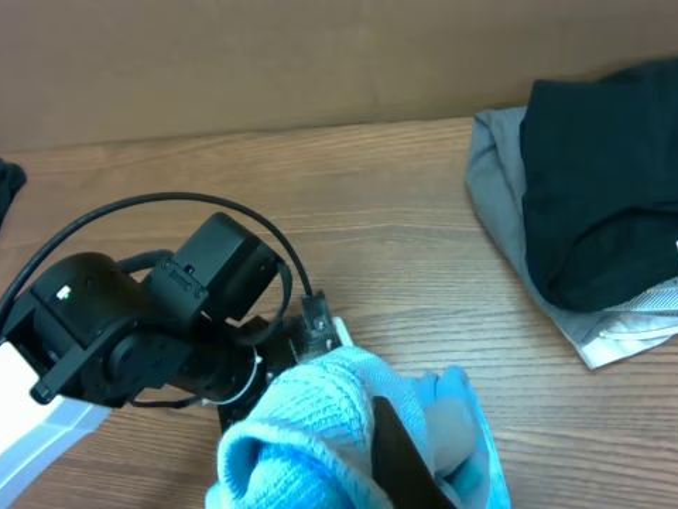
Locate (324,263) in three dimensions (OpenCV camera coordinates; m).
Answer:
(-0.018, 0.011, 0.561)

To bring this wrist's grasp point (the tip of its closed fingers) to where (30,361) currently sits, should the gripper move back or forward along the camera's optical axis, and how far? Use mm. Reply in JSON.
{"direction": "forward", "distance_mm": 156}

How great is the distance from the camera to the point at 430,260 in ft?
1.73

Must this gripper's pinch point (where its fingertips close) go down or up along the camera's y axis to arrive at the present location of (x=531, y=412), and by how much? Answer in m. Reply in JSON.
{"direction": "down", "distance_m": 0.121}

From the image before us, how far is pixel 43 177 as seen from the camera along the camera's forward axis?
74.0cm

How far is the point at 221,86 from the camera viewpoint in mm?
584

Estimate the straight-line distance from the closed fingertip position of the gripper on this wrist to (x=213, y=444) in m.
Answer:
0.48

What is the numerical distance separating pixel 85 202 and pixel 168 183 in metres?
0.14

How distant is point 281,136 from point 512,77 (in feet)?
1.02

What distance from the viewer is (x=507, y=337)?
475mm

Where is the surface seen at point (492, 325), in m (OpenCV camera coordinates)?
(0.164, 0.076, 0.483)

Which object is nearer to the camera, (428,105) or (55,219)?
(428,105)

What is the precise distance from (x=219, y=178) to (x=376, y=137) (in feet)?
0.74

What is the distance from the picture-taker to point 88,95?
0.62m

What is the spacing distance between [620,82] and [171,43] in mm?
465

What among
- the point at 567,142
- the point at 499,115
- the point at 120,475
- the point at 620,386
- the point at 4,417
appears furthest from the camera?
the point at 120,475

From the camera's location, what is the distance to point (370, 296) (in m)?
0.53

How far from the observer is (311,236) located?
22.79 inches

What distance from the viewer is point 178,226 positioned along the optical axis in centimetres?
63.8

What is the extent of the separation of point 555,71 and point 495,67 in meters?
0.07

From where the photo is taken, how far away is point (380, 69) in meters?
0.54

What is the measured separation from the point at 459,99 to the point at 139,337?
1.569ft

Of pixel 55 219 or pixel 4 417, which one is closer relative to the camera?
pixel 4 417

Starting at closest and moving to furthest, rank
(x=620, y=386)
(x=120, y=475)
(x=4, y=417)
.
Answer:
(x=4, y=417), (x=620, y=386), (x=120, y=475)

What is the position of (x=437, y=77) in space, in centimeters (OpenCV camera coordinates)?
(11.7, -21.1, 54.0)

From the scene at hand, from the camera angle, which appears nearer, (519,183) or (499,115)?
(519,183)

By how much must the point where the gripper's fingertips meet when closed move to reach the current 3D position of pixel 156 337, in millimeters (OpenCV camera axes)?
(-106, 12, 166)
